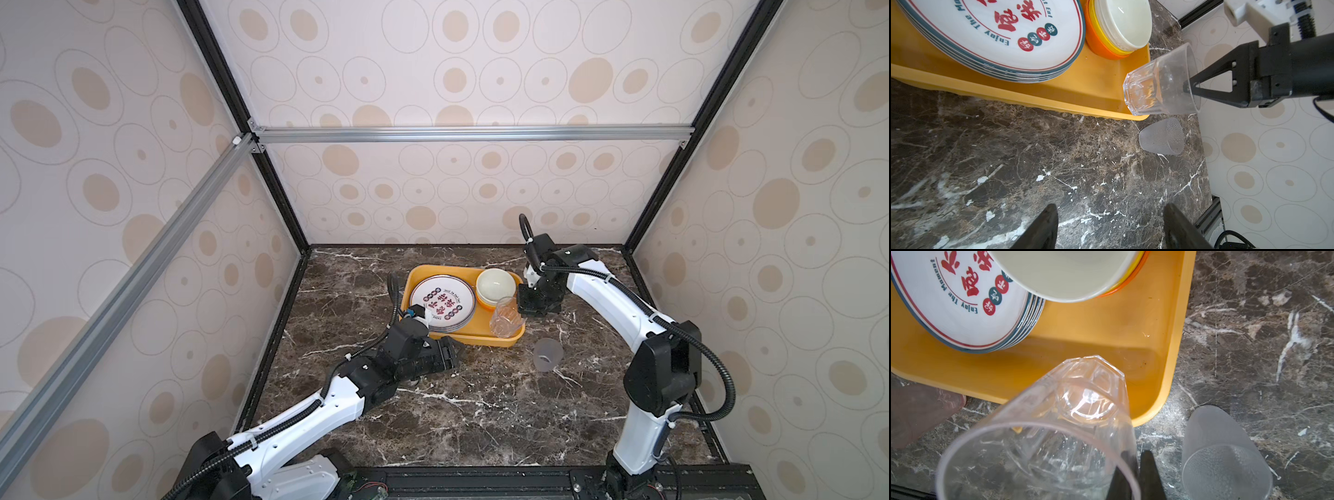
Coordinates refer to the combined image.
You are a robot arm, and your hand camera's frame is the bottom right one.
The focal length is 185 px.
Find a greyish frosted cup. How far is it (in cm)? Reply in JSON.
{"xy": [1223, 458], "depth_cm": 15.7}
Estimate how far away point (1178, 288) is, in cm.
13.3
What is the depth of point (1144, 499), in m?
0.065
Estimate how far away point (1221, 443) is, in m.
0.151
